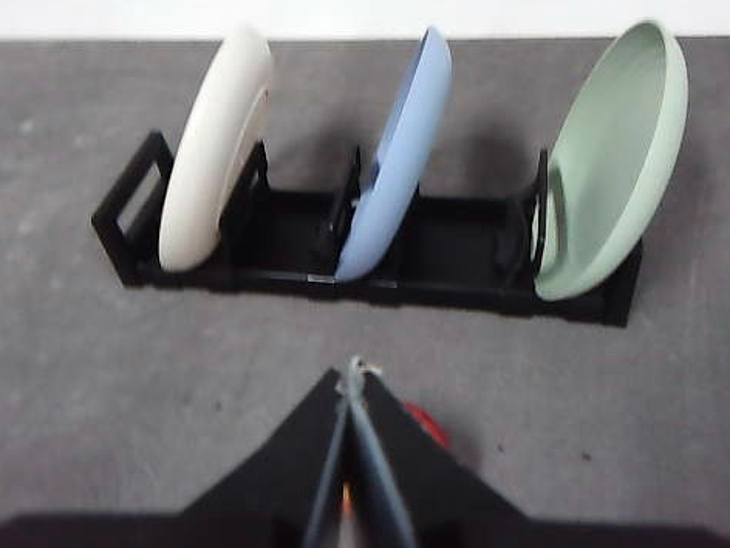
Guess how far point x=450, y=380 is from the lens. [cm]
About 49.4cm.
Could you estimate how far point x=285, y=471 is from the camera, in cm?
About 9.0cm.
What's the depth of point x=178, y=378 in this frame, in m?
About 0.516m.
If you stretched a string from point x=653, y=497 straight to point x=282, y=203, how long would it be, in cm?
About 37.3cm.
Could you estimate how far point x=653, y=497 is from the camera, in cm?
About 42.3cm.
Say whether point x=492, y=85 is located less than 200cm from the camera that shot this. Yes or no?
Yes.
